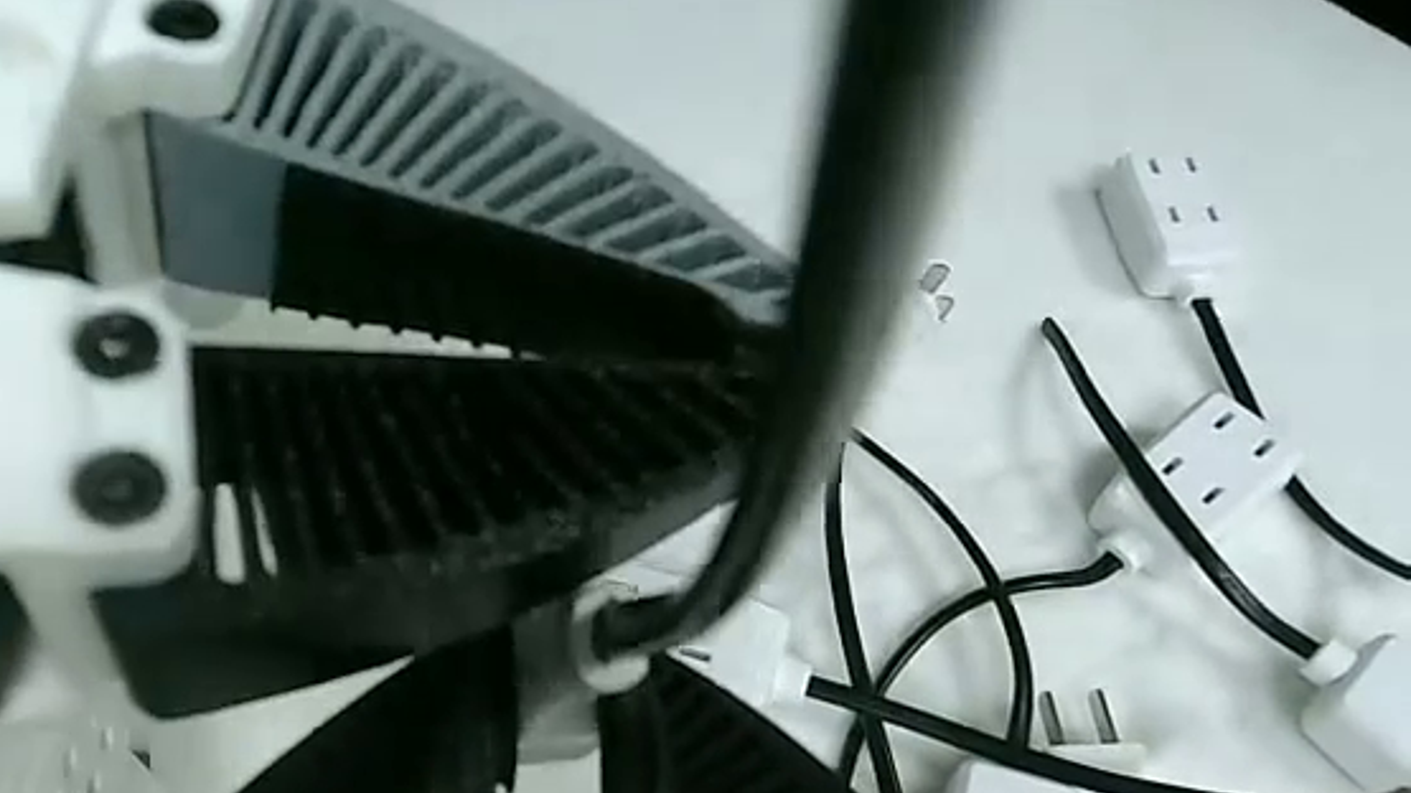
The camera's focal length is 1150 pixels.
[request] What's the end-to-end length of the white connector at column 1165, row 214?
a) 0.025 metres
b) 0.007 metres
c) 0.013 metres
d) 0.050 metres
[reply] d
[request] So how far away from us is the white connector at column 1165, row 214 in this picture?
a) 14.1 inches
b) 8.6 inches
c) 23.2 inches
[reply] a
